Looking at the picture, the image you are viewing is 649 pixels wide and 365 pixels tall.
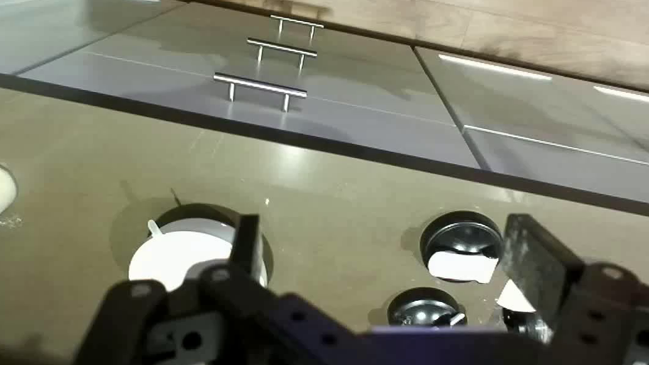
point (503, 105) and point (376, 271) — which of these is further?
point (503, 105)

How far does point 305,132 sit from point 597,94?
949 millimetres

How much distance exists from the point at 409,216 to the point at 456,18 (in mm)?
962

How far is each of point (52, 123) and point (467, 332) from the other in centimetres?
54.5

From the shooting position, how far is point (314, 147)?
518 millimetres

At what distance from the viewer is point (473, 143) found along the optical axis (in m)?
0.65

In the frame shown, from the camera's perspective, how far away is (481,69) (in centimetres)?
117.4

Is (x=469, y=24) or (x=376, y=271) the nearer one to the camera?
(x=376, y=271)

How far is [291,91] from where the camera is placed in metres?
0.60

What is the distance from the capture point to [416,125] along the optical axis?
66.5cm

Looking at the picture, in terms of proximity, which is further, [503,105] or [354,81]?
[503,105]

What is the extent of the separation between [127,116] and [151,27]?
466mm

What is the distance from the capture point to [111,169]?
20.94 inches

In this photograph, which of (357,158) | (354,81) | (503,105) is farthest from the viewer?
(503,105)

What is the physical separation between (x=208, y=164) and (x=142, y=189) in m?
0.09

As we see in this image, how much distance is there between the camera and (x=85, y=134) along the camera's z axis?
51.2 cm

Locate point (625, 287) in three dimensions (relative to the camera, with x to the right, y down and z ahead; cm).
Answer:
(7.4, 2.6, 11.4)

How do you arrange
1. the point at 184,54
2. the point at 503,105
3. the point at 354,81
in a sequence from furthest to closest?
the point at 503,105 > the point at 354,81 > the point at 184,54

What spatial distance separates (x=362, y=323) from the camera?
631 mm

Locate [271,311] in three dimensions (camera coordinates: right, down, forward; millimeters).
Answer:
(-11, 27, 92)

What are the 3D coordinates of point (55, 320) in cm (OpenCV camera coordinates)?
(-40.8, 20.9, 65.8)

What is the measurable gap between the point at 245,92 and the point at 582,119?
0.67m

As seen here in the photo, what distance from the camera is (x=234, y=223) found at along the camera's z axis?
1.819ft
